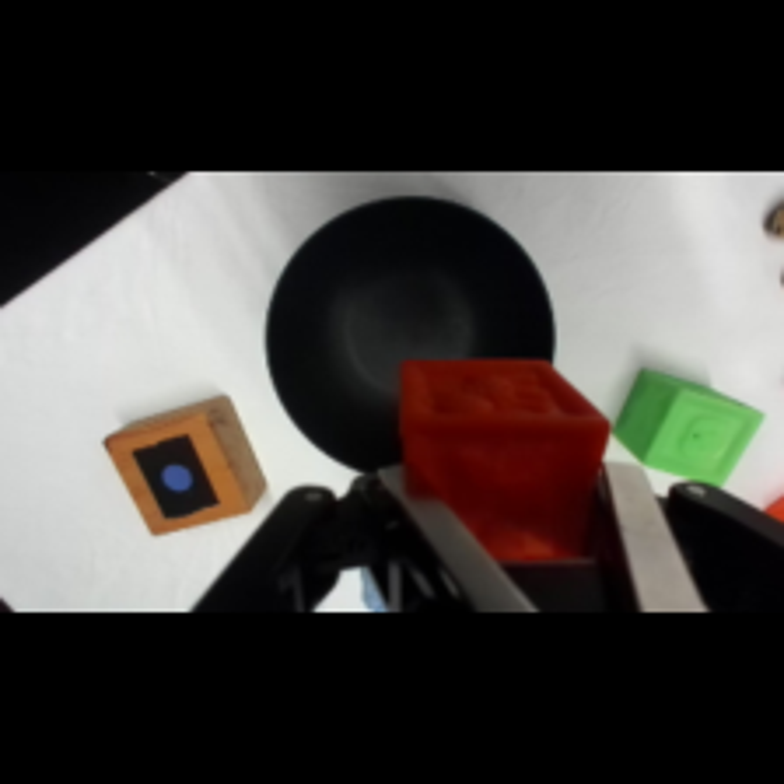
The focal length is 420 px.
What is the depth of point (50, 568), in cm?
39.8
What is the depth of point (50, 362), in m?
0.34
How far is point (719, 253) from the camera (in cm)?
28.6
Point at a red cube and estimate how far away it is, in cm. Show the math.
Location: (502, 453)
Edge pixels: (404, 462), (600, 462)
Span in pixels = 600 - 404 = 196 px
Real span ≈ 5.0 cm
Distance = focal length × real span / span in pixels = 420 × 5.0 / 196 = 10.7 cm
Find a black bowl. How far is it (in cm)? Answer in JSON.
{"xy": [376, 316], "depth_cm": 31.0}
